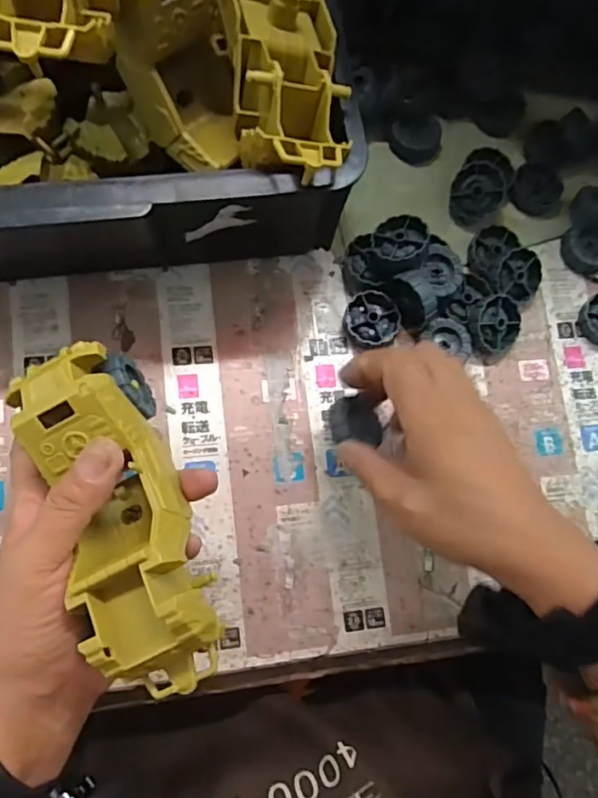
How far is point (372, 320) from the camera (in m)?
0.394
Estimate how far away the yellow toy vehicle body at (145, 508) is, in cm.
26.7
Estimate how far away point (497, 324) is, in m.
0.397
